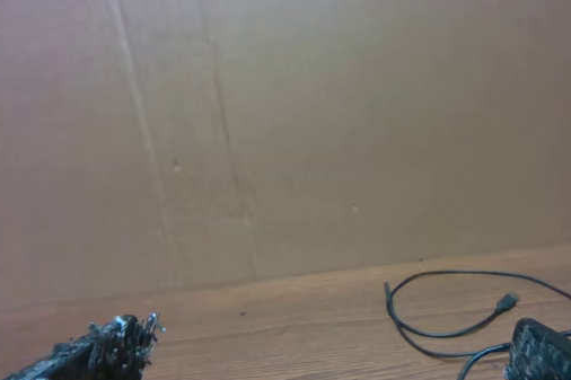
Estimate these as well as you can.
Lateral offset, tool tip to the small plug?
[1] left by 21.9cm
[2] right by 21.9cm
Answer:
2
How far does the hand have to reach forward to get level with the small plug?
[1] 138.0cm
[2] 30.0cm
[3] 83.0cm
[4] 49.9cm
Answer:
2
